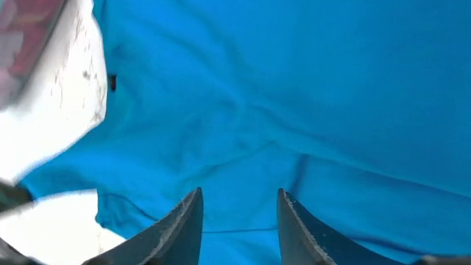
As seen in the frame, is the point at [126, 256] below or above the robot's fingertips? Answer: In the frame, the point at [126, 256] is below the robot's fingertips.
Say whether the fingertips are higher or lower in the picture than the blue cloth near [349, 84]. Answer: The fingertips are lower in the picture.
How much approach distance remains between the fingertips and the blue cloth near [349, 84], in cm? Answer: Roughly 7.6 centimeters.
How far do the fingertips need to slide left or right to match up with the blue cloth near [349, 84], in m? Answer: 0.065 meters right to line up with the blue cloth near [349, 84].
